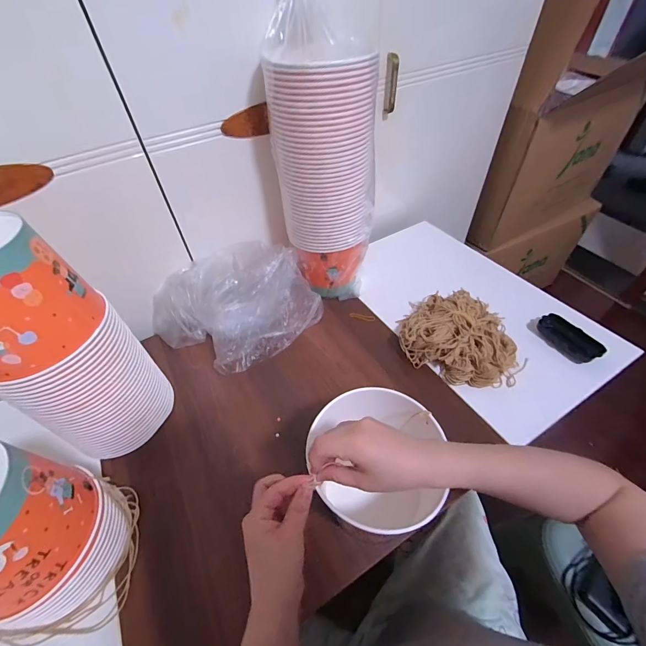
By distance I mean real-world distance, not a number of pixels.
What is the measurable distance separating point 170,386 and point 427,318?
19.21 inches

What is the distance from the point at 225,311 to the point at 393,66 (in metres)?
0.565

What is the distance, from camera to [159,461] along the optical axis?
53.1cm

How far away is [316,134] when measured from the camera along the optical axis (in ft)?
1.697

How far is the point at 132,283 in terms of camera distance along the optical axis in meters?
0.669

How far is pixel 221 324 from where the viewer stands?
61.1cm

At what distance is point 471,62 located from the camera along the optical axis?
92.6 cm

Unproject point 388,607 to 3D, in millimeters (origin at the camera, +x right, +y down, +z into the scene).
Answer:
(110, 480, 563)

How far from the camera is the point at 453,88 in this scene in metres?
1.002

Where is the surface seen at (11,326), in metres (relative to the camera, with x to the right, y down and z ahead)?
(-0.327, 0.004, 0.350)

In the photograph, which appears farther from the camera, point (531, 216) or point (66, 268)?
point (531, 216)

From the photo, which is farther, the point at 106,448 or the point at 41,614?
the point at 106,448

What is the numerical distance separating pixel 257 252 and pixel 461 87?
830 mm

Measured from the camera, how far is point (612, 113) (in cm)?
102.1

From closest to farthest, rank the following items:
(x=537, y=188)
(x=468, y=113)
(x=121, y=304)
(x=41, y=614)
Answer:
(x=41, y=614), (x=121, y=304), (x=468, y=113), (x=537, y=188)

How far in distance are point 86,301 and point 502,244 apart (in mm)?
1436

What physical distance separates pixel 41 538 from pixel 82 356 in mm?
197

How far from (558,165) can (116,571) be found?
1.478 m

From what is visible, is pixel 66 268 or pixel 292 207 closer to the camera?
pixel 66 268

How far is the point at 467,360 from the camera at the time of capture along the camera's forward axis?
579 mm

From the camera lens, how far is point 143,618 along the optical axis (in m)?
0.403

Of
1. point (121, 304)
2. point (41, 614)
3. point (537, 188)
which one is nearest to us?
point (41, 614)

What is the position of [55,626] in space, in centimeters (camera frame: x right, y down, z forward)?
(-31.6, 35.9, 39.4)
